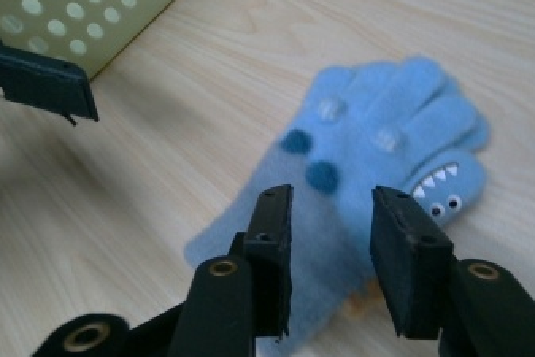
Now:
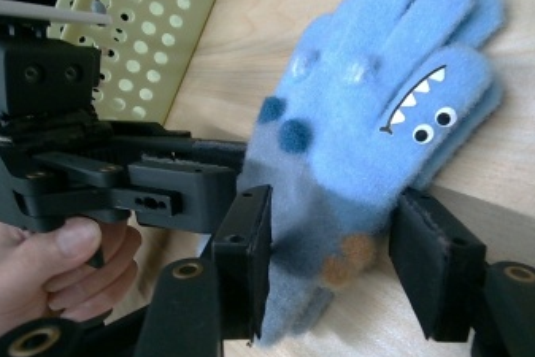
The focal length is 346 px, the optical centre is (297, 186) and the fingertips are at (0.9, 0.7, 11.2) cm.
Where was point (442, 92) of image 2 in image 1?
[454, 184]
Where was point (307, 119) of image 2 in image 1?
[335, 165]
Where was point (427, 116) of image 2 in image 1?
[442, 198]
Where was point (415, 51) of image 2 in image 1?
[433, 142]
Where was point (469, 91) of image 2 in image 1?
[472, 189]
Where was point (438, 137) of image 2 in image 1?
[447, 216]
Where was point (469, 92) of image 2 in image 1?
[472, 190]
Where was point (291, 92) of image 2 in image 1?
[317, 132]
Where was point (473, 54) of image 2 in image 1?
[474, 161]
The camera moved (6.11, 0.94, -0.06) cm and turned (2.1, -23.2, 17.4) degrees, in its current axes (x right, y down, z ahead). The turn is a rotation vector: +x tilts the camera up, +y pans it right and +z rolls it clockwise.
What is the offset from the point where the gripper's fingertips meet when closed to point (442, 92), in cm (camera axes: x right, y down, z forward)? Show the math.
Same point in image 1: (454, 184)
Lens distortion: small
With the camera's turn undone = (454, 184) rotated by (-2.1, 23.2, -17.4) degrees = (663, 109)
Shift in x = 663 - 442 = 221 px
Pixels from centre = 663 - 297 = 366 px
Depth = (focal length × move right - pixels from centre × move ahead) / shift = (346 × 6.11 - 366 × (-0.06)) / 221 = (2114.06 - (-21.96)) / 221 = 2136.02 / 221 = 9.7 cm
Right of the camera = (x - centre x) × depth / focal length = (442 - 297) × 9.7 / 346 = 4.1 cm
Down from the camera = (y - centre y) × depth / focal length = (92 - 186) × 9.7 / 346 = -2.6 cm
From the fingertips = (right, down, depth) - fingertips = (4.1, -2.6, 9.7) - (0.9, 0.7, 11.2) = (3.2, -3.3, -1.5) cm
Between the fingers? no
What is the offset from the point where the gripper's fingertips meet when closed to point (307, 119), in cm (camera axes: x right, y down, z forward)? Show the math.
Same point in image 1: (335, 165)
Lens distortion: small
With the camera's turn undone = (335, 165) rotated by (-2.1, 23.2, -17.4) degrees = (482, 141)
Shift in x = 482 - 307 = 175 px
Pixels from centre = 482 - 297 = 185 px
Depth = (focal length × move right - pixels from centre × move ahead) / shift = (346 × 6.11 - 185 × (-0.06)) / 175 = (2114.06 - (-11.1)) / 175 = 2125.16 / 175 = 12.1 cm
Right of the camera = (x - centre x) × depth / focal length = (307 - 297) × 12.1 / 346 = 0.3 cm
Down from the camera = (y - centre y) × depth / focal length = (119 - 186) × 12.1 / 346 = -2.3 cm
From the fingertips = (right, down, depth) - fingertips = (0.3, -2.3, 12.1) - (0.9, 0.7, 11.2) = (-0.6, -3.0, 0.9) cm
Between the fingers? no
